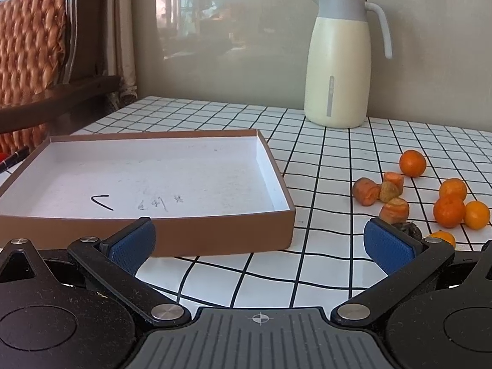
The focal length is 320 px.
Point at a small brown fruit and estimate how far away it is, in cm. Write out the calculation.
Pixel: (366, 190)
Edge pixels: (353, 183), (377, 199)
Span in pixels = sqrt((377 - 353)**2 + (199 - 183)**2) = 29 px
Real span ~ 3.5 cm
Distance from the camera = focal length * real span / span in pixels = 320 * 3.5 / 29 = 38.6 cm
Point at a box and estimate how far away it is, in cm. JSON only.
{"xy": [212, 190], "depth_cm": 39.0}
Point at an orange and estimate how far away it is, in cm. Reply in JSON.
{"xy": [476, 217], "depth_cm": 30.0}
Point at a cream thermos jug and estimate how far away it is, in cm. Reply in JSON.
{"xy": [340, 52], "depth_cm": 56.9}
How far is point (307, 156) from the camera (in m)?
0.50
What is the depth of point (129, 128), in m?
0.60
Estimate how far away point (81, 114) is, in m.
0.69
